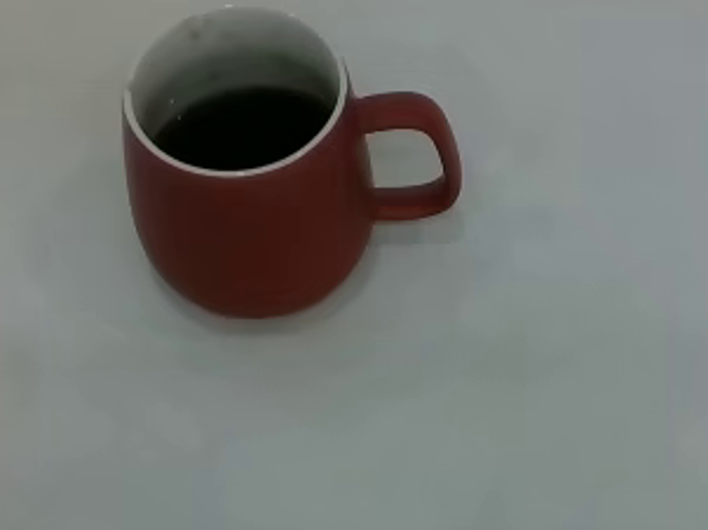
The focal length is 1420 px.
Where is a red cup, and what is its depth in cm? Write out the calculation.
Pixel: (237, 223)
Opposite edges: (179, 23), (353, 265)
Span in the image = √((353 − 179)² + (265 − 23)²) = 298 px
Real span ≈ 11.0 cm
Distance from the camera = focal length × real span / span in the image = 1420 × 11.0 / 298 = 52.4 cm
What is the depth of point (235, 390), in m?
0.551
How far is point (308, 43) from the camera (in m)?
0.514
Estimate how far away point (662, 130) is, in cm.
60.8
